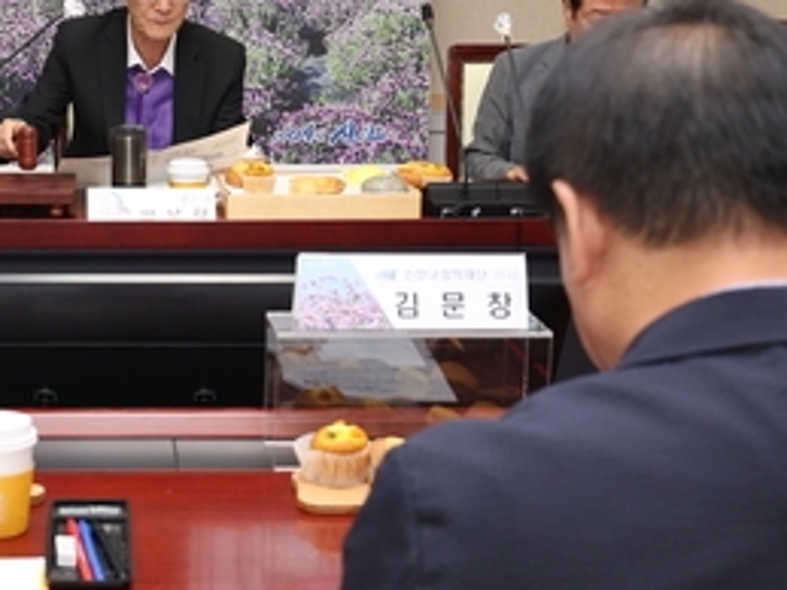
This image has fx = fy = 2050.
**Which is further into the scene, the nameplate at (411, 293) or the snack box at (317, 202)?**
The snack box is deeper.

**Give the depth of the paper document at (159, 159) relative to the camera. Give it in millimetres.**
About 4244 millimetres.

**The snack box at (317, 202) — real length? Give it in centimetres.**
I'd guess 35.8 centimetres.

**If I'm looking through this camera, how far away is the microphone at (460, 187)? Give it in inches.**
Somewhere near 146.5 inches.

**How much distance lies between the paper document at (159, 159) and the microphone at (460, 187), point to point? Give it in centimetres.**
~75.1 centimetres

